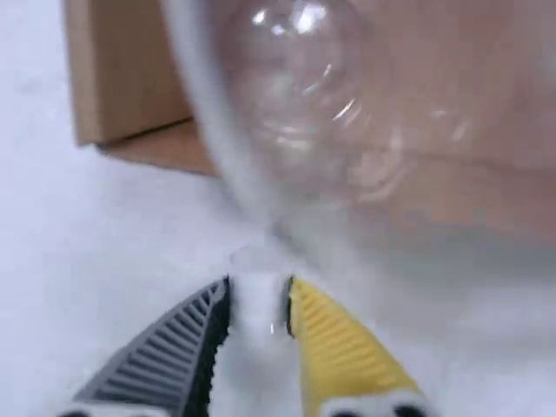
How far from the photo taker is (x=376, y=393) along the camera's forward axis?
8.3 centimetres

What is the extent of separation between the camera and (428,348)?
15.1cm

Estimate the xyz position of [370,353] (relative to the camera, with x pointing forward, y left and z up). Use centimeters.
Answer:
(9.4, -2.2, -3.4)

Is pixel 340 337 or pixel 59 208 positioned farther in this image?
pixel 59 208

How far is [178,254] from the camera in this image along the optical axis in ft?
0.47

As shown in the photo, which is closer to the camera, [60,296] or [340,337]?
[340,337]

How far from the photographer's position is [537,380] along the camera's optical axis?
0.494 feet

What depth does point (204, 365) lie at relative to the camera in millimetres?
93

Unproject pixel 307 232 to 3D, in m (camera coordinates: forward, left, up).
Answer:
(0.139, -0.010, -0.007)

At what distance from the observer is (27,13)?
115 mm

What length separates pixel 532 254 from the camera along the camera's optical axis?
0.13 metres

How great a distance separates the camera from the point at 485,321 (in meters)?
0.14

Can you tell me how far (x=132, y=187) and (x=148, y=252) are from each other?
2.5 centimetres

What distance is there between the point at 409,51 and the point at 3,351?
20.6 centimetres

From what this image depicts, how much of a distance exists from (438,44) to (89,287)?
0.15 m

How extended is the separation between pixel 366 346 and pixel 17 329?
153 millimetres

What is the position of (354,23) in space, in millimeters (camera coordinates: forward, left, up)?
(115, -22, 55)

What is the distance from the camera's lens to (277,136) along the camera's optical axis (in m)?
0.13

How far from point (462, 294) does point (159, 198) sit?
11.2 cm
